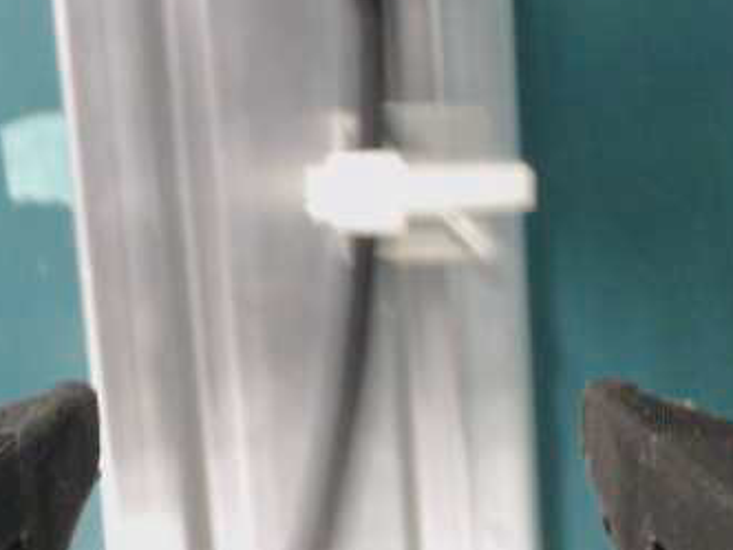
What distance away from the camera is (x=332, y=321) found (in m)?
0.192

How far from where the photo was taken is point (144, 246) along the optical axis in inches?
7.41

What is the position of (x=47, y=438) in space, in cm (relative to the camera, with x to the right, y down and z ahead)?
(-3.0, 1.5, 13.5)

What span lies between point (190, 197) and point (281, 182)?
1.2 centimetres

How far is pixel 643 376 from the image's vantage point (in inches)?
8.84

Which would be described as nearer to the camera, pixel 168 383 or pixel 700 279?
pixel 168 383

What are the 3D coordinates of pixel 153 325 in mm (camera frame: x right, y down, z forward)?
(-28, 7, 189)

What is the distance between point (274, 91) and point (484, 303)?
0.130 feet

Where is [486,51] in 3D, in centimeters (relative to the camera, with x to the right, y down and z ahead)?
(1.6, -3.0, 19.4)

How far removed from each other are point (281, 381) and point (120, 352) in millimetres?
22

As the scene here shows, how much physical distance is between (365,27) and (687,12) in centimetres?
5.6

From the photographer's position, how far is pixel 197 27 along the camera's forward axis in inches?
7.52

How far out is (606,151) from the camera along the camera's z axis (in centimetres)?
22.1

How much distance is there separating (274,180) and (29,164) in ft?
0.142

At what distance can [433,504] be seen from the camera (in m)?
0.196

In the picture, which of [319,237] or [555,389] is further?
[555,389]

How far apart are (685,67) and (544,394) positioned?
0.054 meters

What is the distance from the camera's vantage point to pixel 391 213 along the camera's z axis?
18.7 cm

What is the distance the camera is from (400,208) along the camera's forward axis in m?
0.186

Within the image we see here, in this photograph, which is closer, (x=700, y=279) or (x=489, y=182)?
(x=489, y=182)

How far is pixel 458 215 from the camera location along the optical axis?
0.607 feet
